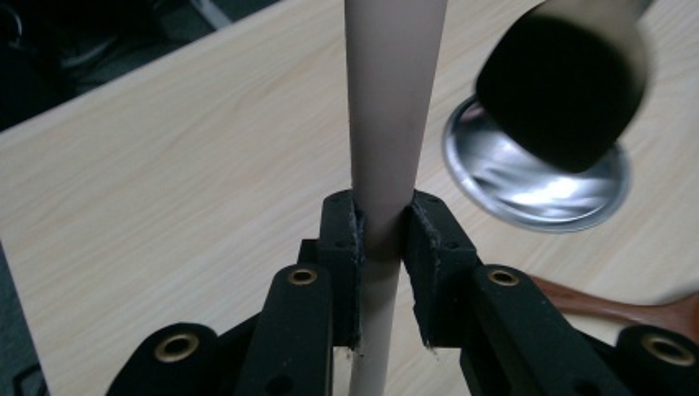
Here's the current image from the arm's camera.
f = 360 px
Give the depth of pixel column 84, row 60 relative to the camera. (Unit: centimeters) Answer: 137 cm
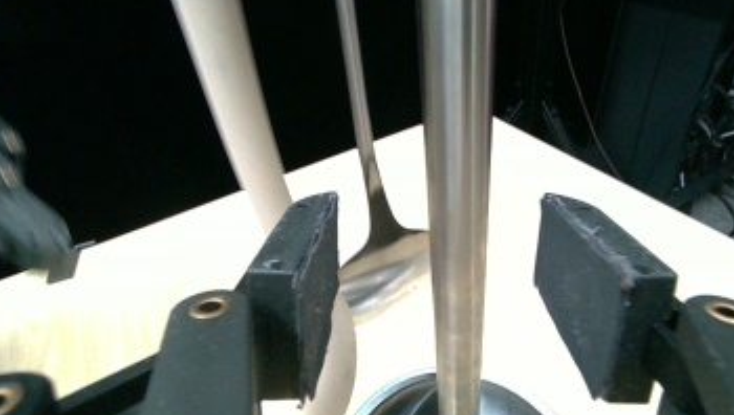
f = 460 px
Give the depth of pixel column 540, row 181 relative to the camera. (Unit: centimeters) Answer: 48 cm
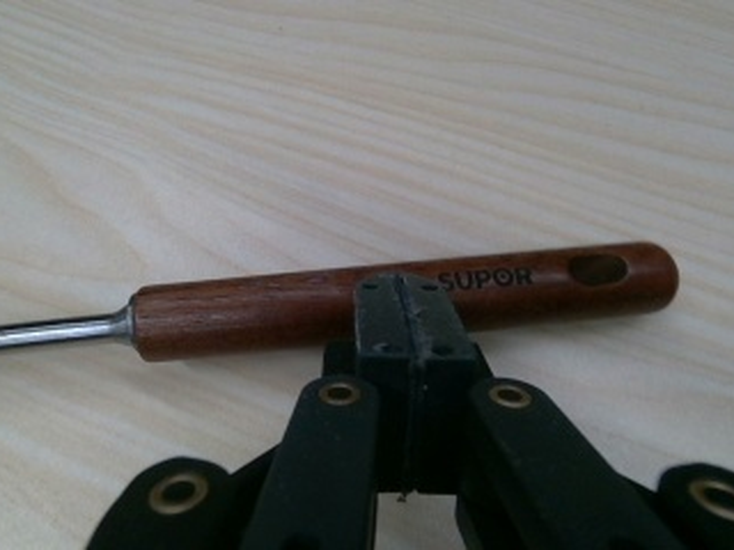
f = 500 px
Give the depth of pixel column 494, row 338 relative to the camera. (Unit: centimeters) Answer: 12 cm
